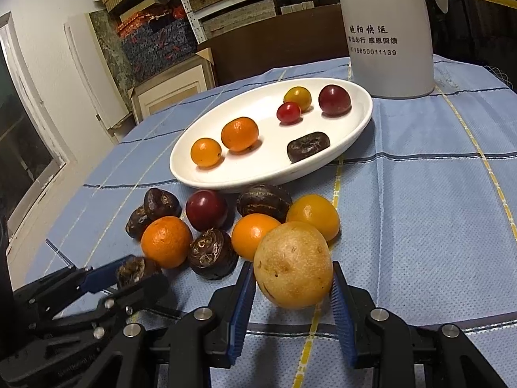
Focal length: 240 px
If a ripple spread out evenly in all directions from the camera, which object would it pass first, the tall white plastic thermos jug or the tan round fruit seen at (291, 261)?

The tan round fruit.

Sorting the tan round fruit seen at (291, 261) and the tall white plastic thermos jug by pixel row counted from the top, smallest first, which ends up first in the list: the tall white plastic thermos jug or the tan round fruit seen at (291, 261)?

The tall white plastic thermos jug.

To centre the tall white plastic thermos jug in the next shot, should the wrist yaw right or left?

Right.

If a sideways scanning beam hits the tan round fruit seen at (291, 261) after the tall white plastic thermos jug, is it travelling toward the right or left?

Left.

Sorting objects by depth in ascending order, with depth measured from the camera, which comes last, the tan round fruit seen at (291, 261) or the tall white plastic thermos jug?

The tall white plastic thermos jug.

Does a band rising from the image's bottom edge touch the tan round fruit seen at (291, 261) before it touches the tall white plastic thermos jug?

Yes.

